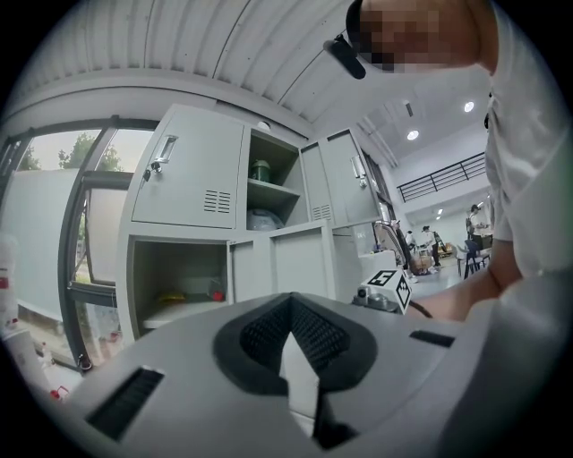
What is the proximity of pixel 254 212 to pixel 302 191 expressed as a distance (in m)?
0.226

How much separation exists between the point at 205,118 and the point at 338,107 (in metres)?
1.479

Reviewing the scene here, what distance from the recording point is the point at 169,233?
250 mm

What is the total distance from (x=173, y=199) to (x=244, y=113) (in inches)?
52.06

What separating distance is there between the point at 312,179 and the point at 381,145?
218.03 inches

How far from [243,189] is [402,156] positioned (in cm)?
710.0

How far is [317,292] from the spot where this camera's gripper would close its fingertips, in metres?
0.099

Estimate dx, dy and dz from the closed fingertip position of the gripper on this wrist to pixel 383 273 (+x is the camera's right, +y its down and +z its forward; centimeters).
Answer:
(20.4, 5.1, 14.2)

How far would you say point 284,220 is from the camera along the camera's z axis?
0.686 meters

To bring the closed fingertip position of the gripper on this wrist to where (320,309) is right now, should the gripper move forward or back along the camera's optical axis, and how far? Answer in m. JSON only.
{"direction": "back", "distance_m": 0.035}

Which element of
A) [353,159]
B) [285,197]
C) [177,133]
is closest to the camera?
[177,133]

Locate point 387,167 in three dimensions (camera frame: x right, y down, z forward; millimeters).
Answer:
(4504, -2643, 5007)

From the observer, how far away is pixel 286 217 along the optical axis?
0.675 meters

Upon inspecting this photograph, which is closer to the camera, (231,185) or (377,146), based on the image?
(231,185)

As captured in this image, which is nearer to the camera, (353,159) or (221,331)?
(221,331)

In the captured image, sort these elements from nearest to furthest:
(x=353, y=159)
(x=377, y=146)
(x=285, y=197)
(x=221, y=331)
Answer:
1. (x=221, y=331)
2. (x=353, y=159)
3. (x=285, y=197)
4. (x=377, y=146)

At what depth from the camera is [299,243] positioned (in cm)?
22.1

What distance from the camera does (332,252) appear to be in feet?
0.609

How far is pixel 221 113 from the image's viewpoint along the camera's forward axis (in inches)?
36.07

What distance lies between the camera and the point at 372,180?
413mm

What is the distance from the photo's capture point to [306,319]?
3.17 inches

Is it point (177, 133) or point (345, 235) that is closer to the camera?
point (177, 133)

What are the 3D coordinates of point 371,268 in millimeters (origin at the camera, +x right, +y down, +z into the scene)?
(468, 239, 667)

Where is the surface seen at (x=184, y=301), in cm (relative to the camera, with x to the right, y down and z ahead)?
(-38.7, 28.8, 39.9)

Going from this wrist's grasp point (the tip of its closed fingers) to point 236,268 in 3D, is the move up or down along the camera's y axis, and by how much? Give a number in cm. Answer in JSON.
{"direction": "down", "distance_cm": 5.4}

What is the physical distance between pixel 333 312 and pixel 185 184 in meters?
0.397

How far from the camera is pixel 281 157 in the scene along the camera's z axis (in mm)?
644
